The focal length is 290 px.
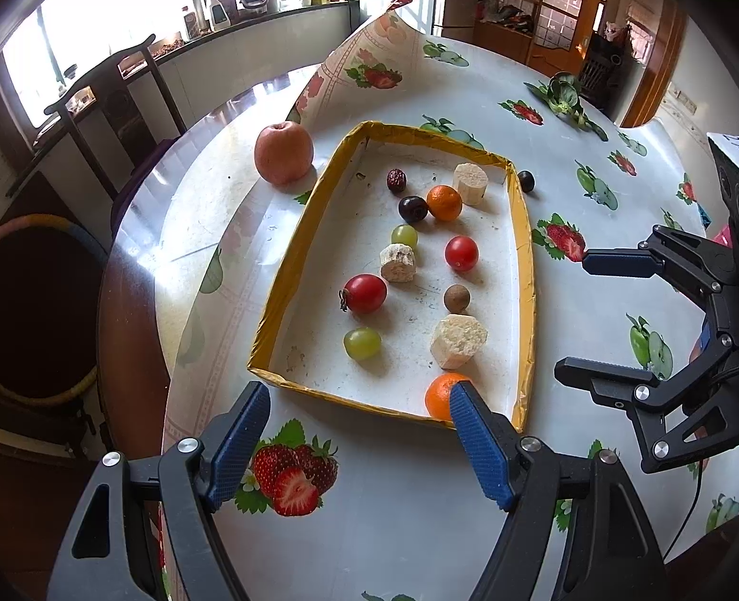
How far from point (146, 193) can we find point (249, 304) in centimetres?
35.6

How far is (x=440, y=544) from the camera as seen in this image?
15.5 cm

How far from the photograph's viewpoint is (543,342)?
0.743 feet

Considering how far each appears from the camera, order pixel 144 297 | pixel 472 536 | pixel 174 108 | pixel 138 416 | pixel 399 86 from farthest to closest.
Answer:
pixel 174 108 > pixel 399 86 > pixel 144 297 > pixel 138 416 > pixel 472 536

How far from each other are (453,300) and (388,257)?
0.201ft

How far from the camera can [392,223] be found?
27.9 centimetres

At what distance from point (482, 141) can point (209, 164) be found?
41.9 centimetres

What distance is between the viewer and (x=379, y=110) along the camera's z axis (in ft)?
1.175

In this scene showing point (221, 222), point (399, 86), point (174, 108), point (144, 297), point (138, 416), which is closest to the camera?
point (138, 416)

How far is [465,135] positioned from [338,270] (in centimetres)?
27.5

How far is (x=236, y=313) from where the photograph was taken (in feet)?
0.743

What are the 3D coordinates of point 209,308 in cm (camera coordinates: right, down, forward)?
(-12.2, 0.6, 20.2)

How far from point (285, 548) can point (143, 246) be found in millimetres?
397

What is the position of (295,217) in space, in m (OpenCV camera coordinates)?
(-0.075, -0.085, 0.286)

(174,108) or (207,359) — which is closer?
(207,359)

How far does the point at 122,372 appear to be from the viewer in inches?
9.22

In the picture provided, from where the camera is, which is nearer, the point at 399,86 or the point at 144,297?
the point at 144,297

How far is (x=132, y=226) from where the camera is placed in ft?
1.098

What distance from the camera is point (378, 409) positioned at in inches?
6.15

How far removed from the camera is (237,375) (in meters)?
0.204

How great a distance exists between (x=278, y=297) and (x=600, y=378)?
7.86 inches

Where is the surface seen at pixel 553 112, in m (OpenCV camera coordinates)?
(0.357, -0.362, 0.395)

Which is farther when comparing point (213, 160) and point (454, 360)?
point (213, 160)
